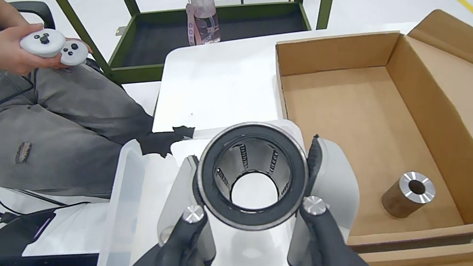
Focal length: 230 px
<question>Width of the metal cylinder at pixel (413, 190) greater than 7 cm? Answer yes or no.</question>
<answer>no</answer>
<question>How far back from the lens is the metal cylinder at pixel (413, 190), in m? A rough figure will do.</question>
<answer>0.26 m</answer>
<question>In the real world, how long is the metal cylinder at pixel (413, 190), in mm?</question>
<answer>60 mm</answer>
